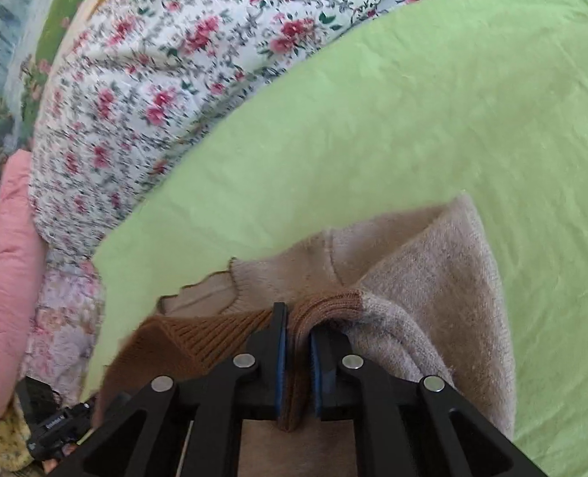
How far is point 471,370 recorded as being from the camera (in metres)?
0.07

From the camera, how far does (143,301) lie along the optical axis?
380 millimetres

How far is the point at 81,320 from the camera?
1.678 feet

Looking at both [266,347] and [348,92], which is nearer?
[266,347]

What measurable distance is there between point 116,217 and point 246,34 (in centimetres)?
43.6

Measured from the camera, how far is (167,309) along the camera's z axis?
0.29m

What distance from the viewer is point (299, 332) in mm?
94

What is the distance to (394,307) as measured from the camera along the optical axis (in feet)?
0.31

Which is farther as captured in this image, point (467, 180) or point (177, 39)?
point (177, 39)

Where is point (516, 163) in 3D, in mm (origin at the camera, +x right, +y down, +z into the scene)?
(121, -42, 104)

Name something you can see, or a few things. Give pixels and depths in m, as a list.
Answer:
- neckline (229, 277): 0.245 m

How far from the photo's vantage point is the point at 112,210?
1.481ft

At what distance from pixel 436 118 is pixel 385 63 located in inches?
4.04

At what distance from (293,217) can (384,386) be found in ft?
0.60

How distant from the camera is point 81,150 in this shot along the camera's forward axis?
0.33 metres

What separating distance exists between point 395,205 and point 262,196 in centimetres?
15.5

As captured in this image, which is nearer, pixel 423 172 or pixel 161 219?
pixel 423 172

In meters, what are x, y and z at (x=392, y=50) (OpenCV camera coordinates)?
(0.098, -0.191, 0.207)
